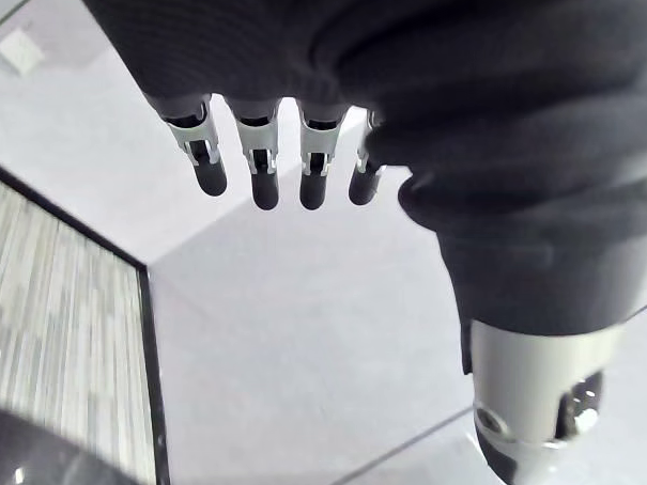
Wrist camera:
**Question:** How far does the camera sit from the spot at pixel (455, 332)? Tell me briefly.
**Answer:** Approximately 81.6 cm.

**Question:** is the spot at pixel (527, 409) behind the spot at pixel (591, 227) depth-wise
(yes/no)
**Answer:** Yes

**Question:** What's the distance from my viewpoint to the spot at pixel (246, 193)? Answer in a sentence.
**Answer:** It's about 140.2 cm away.

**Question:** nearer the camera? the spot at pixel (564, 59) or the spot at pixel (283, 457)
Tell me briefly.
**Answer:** The spot at pixel (564, 59), by the look of it.

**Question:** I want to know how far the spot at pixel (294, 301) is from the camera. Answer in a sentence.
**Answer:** I'd say 105.4 cm.

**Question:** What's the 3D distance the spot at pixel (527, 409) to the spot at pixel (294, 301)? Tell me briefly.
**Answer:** About 93.0 cm apart.

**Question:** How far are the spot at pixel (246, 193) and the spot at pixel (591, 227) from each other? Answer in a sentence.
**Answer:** They're about 138.0 cm apart.

